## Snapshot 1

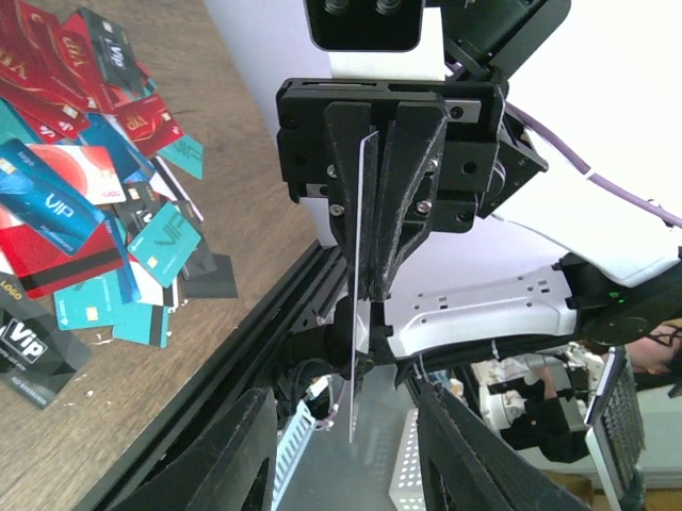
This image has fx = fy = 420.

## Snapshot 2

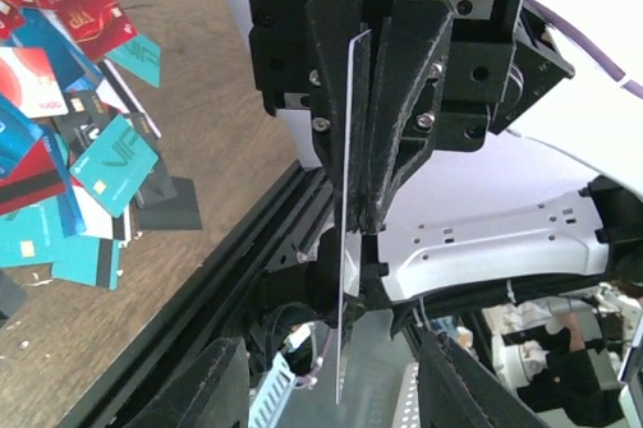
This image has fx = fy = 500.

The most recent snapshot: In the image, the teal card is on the left.
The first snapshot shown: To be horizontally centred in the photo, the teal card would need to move right.
